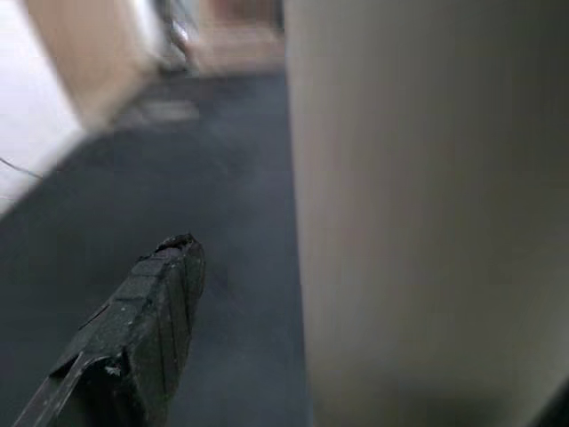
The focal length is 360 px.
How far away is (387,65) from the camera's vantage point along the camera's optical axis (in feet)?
0.10

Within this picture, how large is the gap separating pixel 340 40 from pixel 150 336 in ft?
0.20

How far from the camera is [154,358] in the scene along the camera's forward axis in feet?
0.22

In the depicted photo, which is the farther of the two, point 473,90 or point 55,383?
point 55,383

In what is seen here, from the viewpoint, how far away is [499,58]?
0.03 metres

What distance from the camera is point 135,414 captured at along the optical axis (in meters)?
0.06

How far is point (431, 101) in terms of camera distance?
30mm

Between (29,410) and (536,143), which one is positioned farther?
(29,410)

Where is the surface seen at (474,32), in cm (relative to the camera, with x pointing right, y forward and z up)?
(1.4, 2.7, 1.3)

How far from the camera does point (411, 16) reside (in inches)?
1.10

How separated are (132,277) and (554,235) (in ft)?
0.24

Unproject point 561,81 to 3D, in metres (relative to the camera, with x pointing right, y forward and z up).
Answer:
(0.020, 0.026, 0.009)

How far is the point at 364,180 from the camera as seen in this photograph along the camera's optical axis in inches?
1.45

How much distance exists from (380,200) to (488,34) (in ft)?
0.06

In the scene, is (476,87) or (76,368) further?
(76,368)

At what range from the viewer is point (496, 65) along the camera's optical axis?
27mm

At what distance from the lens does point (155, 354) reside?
6.7 cm

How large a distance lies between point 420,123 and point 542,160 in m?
0.01

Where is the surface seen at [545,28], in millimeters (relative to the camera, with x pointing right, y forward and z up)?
(18, 25, 13)
